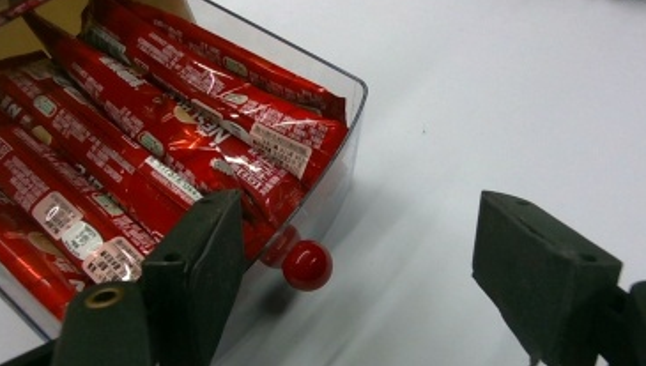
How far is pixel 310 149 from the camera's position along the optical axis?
125 mm

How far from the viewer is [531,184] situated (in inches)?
6.53

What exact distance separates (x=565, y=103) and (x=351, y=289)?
0.146 m

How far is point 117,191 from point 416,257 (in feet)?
0.364

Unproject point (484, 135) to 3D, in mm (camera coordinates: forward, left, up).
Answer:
(187, -79, 23)

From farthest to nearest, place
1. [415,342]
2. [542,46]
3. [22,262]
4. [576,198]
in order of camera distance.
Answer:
[542,46], [576,198], [415,342], [22,262]

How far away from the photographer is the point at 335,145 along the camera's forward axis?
124 mm

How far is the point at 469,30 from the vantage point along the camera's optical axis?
0.796 feet

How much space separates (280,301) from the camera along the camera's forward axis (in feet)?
0.493

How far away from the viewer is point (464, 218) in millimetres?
161

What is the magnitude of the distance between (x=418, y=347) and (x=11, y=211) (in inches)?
5.46

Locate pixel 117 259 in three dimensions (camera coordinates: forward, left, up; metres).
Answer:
(0.107, 0.057, -0.021)

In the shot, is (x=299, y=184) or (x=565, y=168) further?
(x=565, y=168)

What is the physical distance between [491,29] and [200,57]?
0.184m

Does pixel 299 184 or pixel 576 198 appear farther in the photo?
pixel 576 198

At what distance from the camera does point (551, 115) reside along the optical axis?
18.9 cm

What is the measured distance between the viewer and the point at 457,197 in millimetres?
168

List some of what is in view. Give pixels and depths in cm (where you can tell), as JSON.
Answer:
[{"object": "clear drawer", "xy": [344, 126]}, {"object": "red packets", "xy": [174, 126], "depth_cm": 13.5}]
